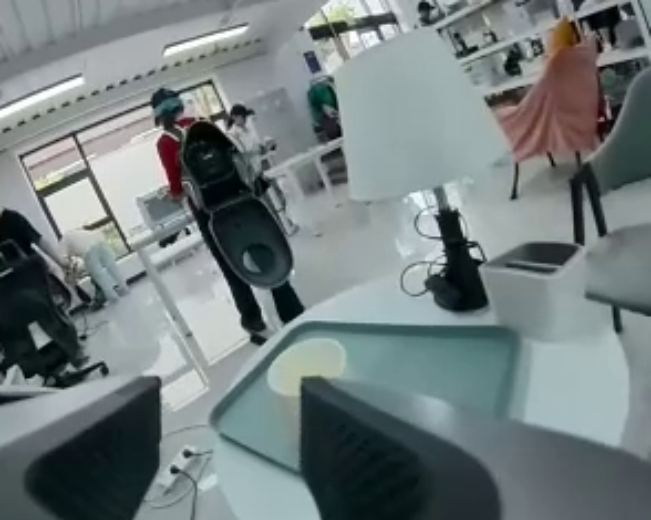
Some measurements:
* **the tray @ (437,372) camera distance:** 0.4 metres
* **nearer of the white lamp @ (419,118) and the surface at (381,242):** the white lamp @ (419,118)
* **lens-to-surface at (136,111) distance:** 3.7 metres
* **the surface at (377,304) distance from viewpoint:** 0.6 metres
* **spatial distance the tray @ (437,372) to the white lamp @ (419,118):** 0.3 metres
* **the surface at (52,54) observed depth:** 2.0 metres
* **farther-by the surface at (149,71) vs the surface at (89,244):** 0.7 metres
